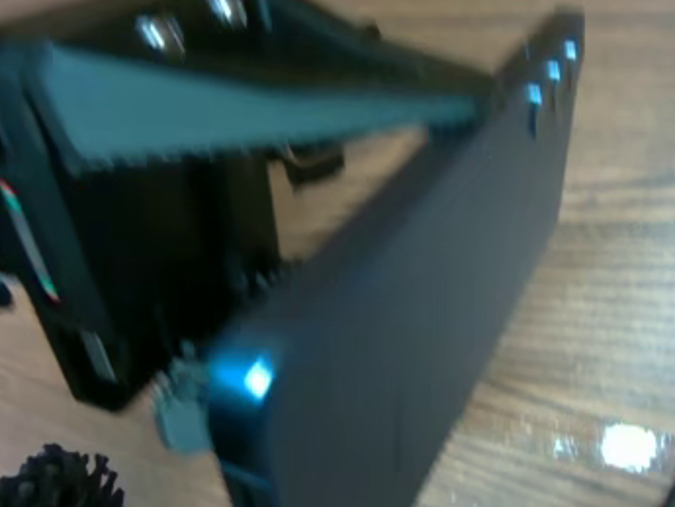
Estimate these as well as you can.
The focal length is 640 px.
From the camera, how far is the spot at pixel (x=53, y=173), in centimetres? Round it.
Close to 13 cm.
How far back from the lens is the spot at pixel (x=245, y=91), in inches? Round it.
It's 4 in away.
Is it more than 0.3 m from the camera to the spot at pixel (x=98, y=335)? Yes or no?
No
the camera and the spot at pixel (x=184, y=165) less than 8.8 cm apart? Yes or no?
No
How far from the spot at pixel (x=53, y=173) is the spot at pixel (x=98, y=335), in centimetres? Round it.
About 4 cm apart.
